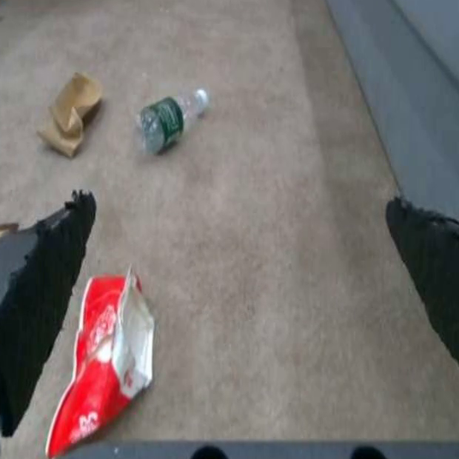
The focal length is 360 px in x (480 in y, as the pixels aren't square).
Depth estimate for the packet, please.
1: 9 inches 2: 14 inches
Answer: 2
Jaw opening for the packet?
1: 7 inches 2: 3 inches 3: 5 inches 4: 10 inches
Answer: 2
